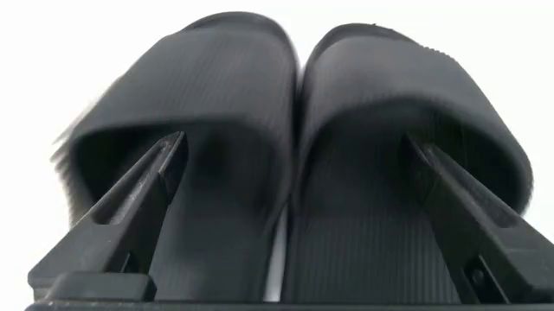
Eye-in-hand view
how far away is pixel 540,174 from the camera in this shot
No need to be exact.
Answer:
Approximately 18 cm.
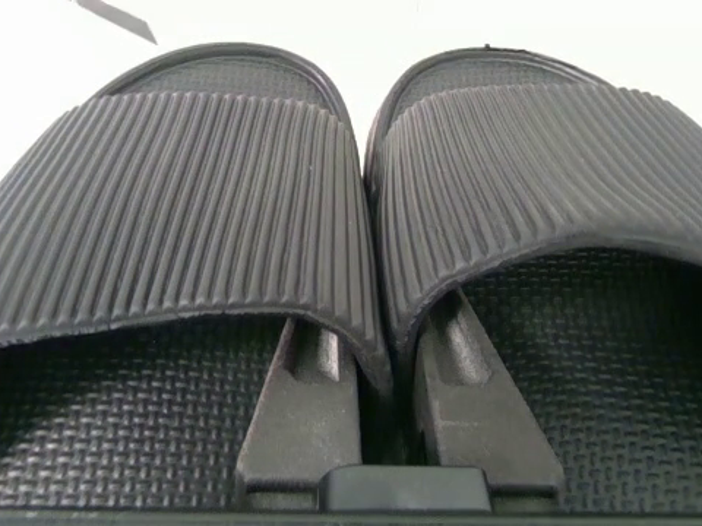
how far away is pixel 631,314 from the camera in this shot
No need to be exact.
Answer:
Approximately 11 cm.
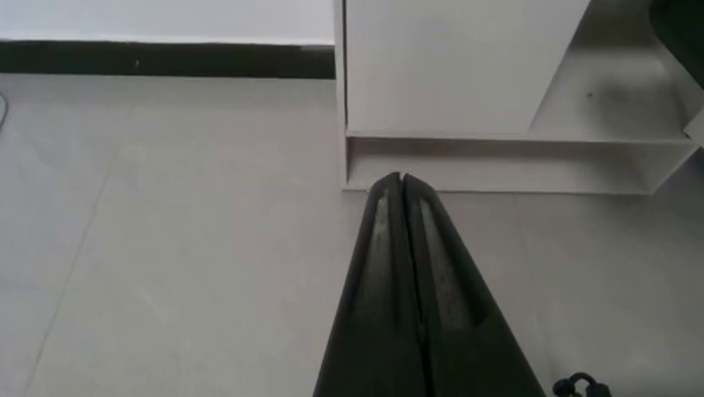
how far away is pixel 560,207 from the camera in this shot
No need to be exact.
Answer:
Approximately 77 cm.
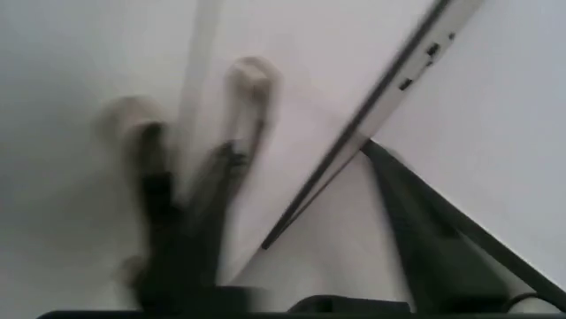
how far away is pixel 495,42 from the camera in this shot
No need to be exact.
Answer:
Approximately 80 cm.
